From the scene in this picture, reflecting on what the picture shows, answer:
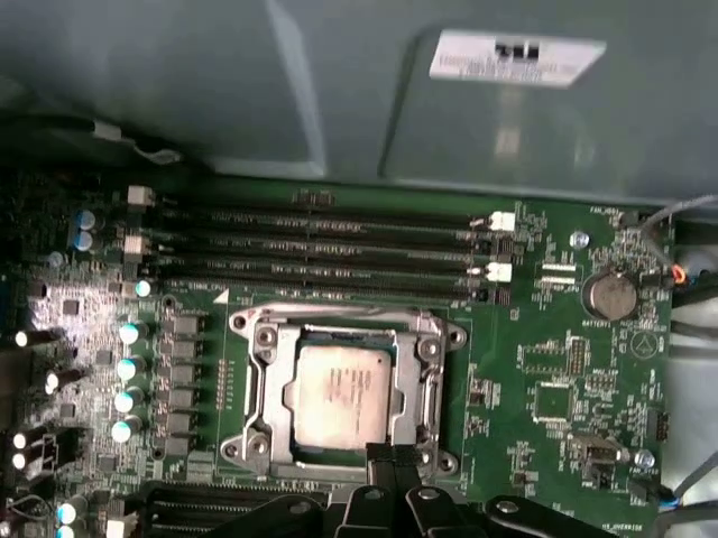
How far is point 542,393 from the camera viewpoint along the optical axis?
194 mm

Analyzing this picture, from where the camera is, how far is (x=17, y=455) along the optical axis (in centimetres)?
18.0

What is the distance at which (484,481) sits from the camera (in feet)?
0.634

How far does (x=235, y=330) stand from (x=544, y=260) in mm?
139

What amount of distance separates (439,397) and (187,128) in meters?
0.144

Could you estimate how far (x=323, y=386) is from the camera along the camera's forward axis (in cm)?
18.5

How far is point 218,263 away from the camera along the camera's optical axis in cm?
19.3

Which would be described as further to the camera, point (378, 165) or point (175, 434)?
point (175, 434)

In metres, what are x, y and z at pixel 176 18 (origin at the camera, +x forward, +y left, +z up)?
(0.087, 0.036, 0.051)

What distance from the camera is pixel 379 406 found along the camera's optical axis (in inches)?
7.31

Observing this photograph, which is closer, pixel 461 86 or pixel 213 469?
pixel 461 86

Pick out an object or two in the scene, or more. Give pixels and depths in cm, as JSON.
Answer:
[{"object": "cpu cover", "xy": [424, 387], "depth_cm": 18.8}, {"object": "grey case wall", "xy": [224, 90], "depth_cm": 12.0}]

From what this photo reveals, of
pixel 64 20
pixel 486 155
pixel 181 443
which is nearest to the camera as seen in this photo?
pixel 64 20

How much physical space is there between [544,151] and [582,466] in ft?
0.463

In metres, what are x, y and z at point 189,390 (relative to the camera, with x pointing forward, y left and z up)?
(0.186, 0.072, -0.049)

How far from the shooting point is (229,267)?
0.634 ft

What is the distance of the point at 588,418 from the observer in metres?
0.195

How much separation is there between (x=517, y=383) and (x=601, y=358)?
3.9 cm
